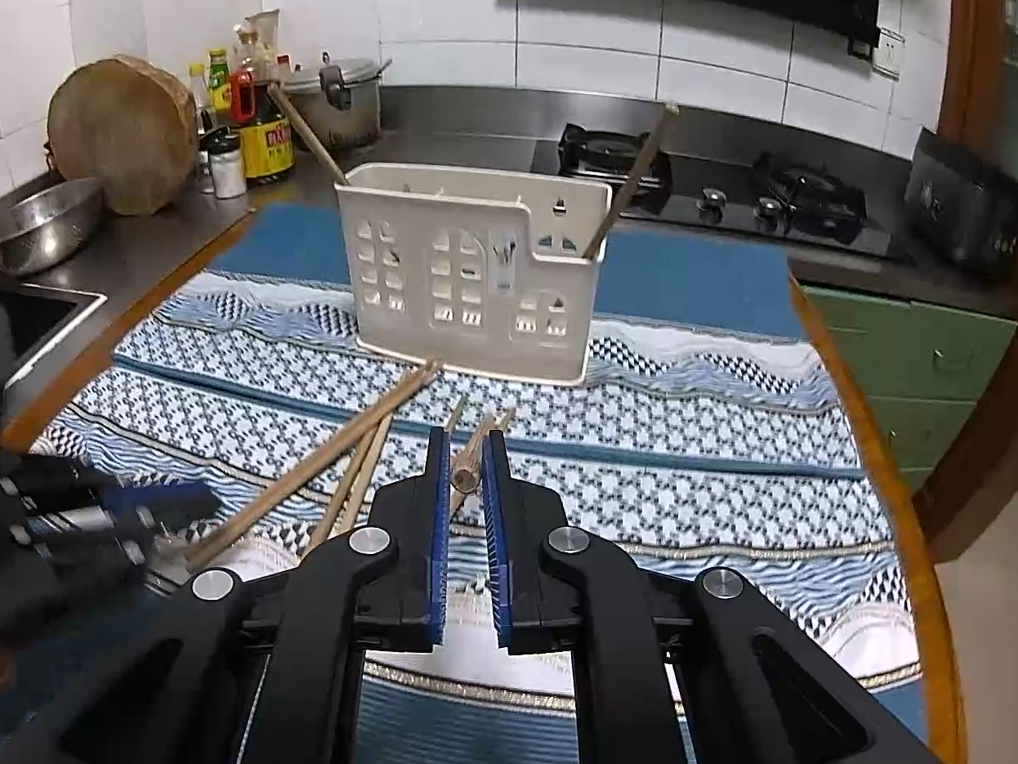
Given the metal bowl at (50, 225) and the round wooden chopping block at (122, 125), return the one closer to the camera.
metal bowl
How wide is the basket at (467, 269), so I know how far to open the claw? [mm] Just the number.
185
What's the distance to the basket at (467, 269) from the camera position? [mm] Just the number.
346
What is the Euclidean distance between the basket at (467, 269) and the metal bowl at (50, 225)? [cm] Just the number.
70.1
